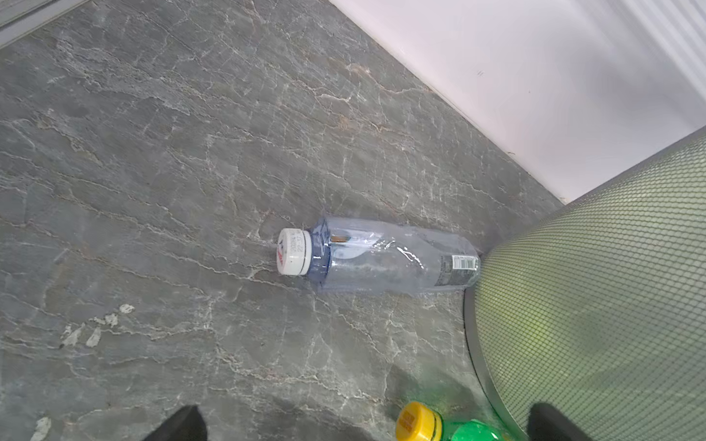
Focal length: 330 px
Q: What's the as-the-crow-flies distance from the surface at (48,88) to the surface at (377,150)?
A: It comes to 27.7 cm.
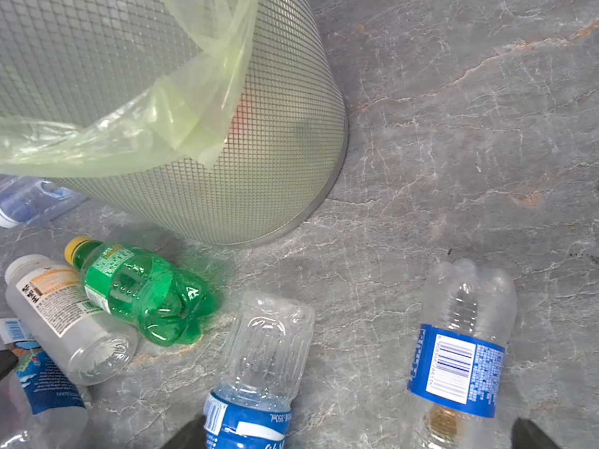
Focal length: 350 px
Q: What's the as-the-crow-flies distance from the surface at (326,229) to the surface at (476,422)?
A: It comes to 19.3 cm.
